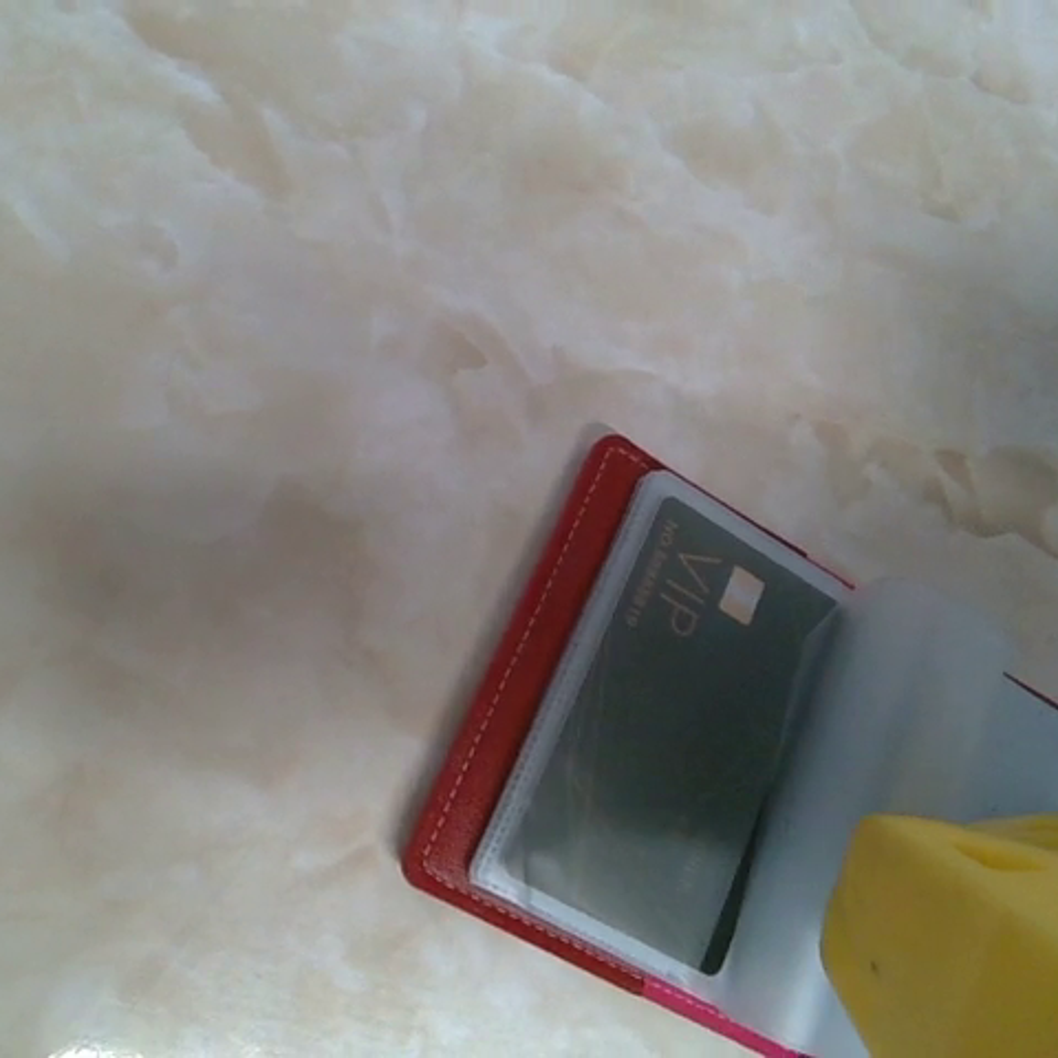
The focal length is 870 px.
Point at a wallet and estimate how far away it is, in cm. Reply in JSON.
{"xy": [695, 710], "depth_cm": 18.3}
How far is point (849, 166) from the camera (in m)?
0.23
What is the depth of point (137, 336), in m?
0.18
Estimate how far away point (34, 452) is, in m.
0.17
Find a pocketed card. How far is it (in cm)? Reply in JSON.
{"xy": [622, 827], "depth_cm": 17.7}
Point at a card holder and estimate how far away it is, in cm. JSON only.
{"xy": [446, 858], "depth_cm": 17.4}
